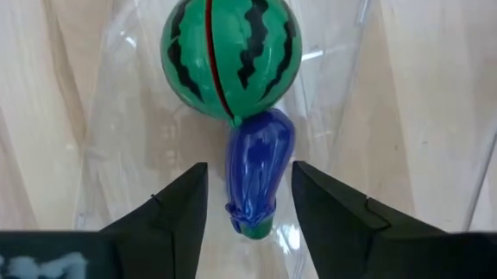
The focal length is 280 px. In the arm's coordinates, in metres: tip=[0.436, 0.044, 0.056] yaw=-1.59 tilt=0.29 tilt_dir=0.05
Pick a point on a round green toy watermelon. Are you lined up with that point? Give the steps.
Round green toy watermelon: pixel (231, 37)
Where the gripper would land: (245, 160)
Offset right in the image ≈ -0.007 m
Offset up in the image ≈ 0.051 m
Image right, in the arm's axes = (cos(yaw), sin(yaw)) = (cos(-1.59), sin(-1.59)) = (-0.019, -1.000)
Image up, in the arm's axes = (-sin(yaw), cos(yaw)) = (1.000, -0.019)
Move = offset right × image right + offset up × image up = -0.007 × (-0.019, -1.000) + 0.051 × (1.000, -0.019) = (0.051, 0.006) m
Target = tip + move = (0.436, 0.044) + (0.051, 0.006) = (0.487, 0.050) m
Length of the move = √(0.051² + 0.006²) = 0.051 m
Lined up (within 0.02 m)? 0.051 ≥ 0.02, so no
